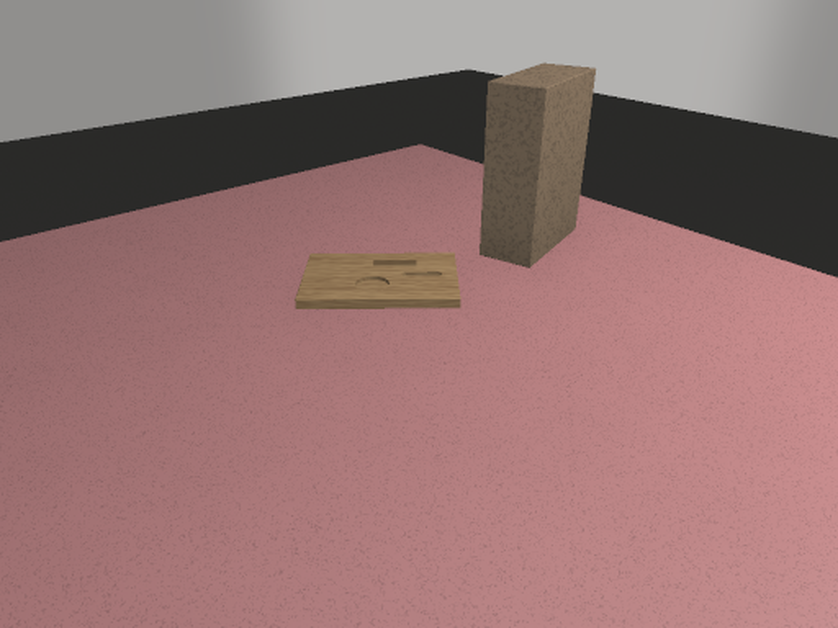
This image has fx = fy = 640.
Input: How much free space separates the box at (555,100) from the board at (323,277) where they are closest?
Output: 1.1 inches
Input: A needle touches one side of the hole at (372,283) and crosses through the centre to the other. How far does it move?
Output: 1.2 inches
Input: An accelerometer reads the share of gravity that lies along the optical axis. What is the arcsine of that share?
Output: 30°
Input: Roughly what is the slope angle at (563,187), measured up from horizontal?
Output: 90°
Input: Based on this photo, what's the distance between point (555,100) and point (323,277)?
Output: 9.7 inches
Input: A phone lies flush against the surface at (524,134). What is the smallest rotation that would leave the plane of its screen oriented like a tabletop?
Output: 90°
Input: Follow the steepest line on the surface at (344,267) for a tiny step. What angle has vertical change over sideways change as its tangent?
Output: 0°
